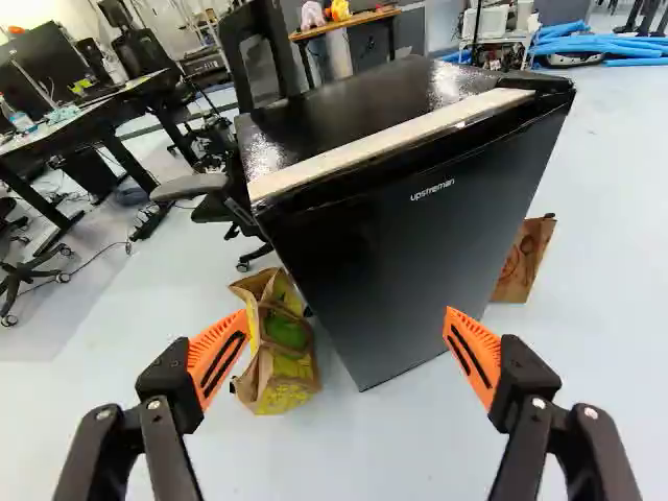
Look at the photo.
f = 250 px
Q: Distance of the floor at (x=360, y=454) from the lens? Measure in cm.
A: 75.9 centimeters from the camera.
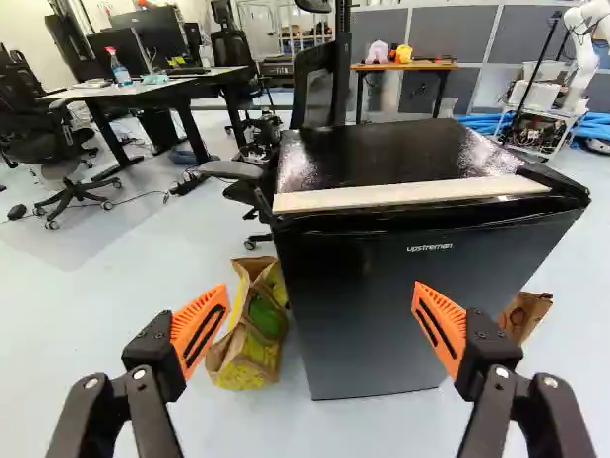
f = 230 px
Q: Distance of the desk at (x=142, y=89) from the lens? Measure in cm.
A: 145.7 centimeters from the camera.
